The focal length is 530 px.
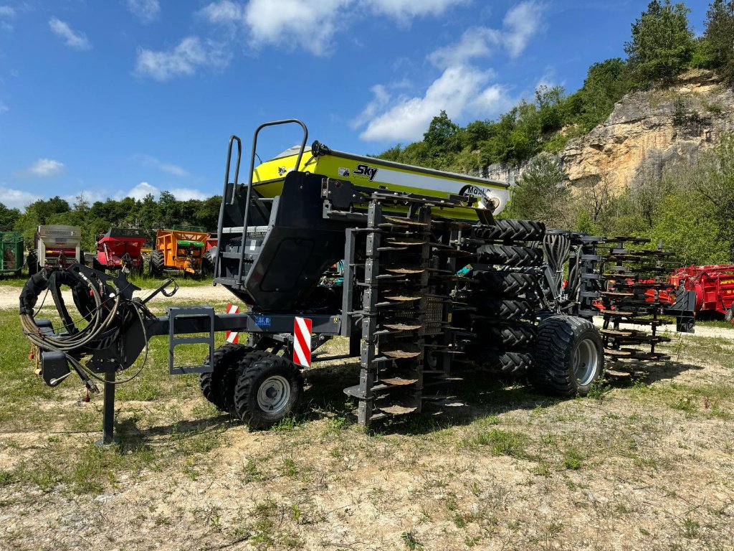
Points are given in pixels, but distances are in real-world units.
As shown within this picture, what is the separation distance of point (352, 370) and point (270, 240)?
11.0 feet

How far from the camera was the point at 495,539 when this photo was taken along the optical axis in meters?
3.30

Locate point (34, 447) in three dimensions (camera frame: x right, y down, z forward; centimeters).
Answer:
(-290, 150, 459)

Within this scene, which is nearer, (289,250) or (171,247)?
(289,250)

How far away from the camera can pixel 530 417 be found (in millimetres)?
5777

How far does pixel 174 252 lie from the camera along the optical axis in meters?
23.5

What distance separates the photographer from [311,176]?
5.33 metres

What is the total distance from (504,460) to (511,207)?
38.5 metres

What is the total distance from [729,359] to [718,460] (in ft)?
20.1

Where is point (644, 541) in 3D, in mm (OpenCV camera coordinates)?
(1751, 1679, 3326)

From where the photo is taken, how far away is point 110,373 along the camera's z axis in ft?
15.6

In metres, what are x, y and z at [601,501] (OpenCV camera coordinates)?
(1.71, 1.64, 3.83)

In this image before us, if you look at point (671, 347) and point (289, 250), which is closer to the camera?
point (289, 250)

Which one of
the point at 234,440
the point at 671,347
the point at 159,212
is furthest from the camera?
the point at 159,212

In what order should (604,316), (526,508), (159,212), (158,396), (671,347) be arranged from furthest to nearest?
(159,212), (671,347), (604,316), (158,396), (526,508)

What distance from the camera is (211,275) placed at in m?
24.7

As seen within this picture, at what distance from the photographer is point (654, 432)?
5410mm

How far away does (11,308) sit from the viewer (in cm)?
1345

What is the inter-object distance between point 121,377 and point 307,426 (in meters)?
3.18

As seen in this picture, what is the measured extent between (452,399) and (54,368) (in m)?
3.96

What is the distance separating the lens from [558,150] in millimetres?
45656

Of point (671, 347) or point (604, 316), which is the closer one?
point (604, 316)

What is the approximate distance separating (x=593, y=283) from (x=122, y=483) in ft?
21.9
